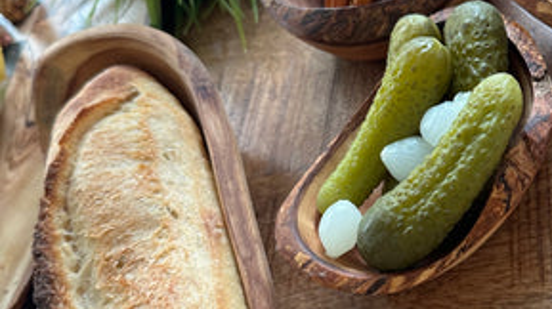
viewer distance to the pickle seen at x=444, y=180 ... 0.44 metres
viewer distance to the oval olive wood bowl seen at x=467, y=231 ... 0.45 metres
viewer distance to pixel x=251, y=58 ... 0.60 metres
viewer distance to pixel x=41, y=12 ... 0.66 metres
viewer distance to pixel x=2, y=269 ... 0.54 metres
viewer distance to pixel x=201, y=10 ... 0.63 metres
